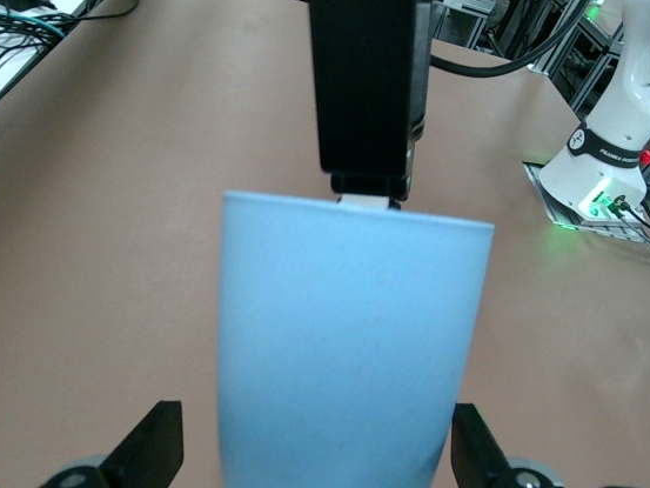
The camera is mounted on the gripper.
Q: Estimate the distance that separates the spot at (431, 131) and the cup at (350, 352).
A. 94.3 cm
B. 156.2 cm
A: A.
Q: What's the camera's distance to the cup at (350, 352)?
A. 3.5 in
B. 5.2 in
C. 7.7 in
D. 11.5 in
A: B.
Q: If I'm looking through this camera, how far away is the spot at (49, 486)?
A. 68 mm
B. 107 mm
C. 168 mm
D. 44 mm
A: B.
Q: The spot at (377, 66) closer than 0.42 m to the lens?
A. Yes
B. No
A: A.
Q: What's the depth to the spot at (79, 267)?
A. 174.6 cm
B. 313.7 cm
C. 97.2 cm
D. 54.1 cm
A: D.
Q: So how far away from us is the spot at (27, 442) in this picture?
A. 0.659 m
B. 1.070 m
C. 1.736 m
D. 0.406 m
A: D.
